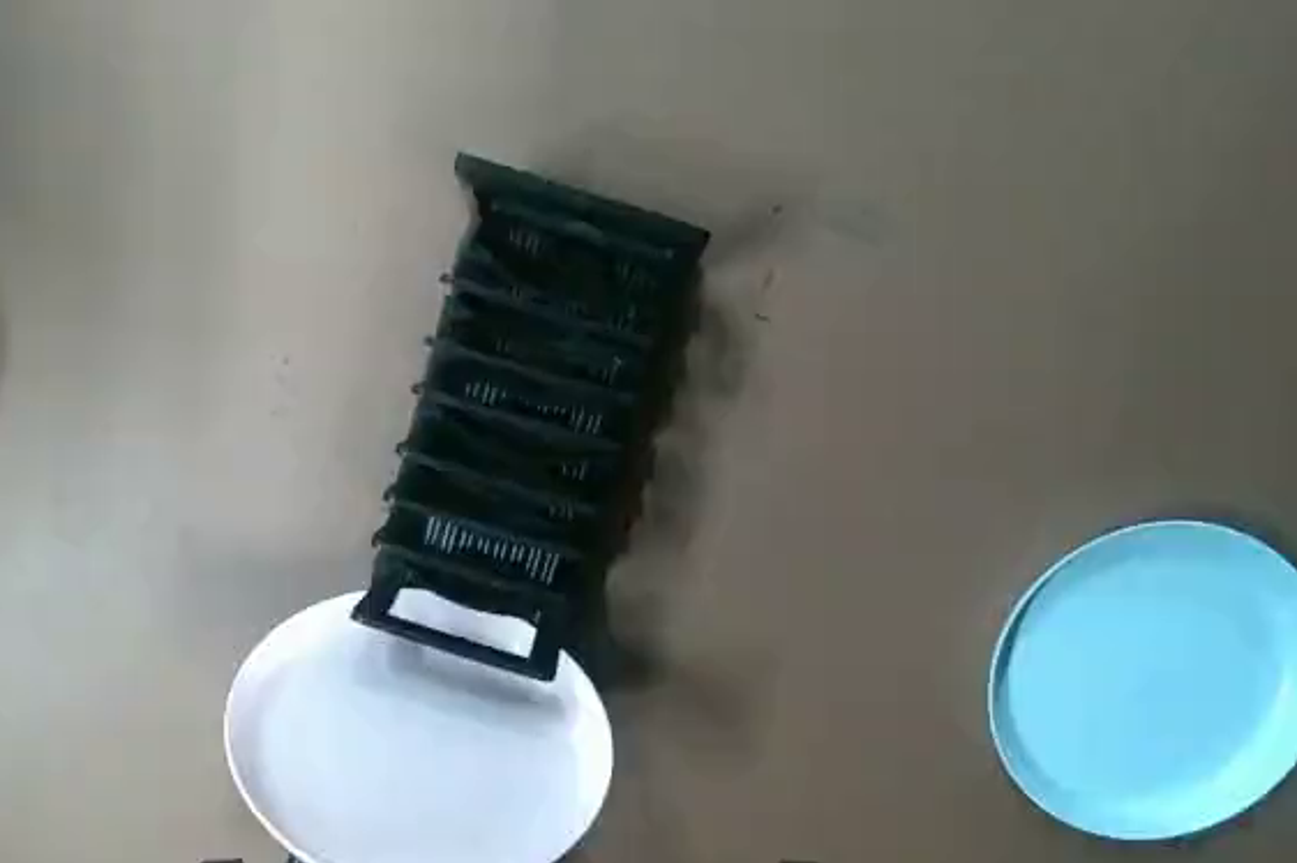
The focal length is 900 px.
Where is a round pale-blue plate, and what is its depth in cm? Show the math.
Location: (1148, 663)
Endpoints: (1145, 524), (1145, 838)
Size in pixels = 838 − 524 = 314 px
True size ≈ 18.4 cm
Depth = focal length × true size / size in pixels = 900 × 18.4 / 314 = 52.7 cm
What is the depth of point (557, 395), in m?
0.447
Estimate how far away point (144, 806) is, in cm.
54.4
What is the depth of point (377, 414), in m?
0.494
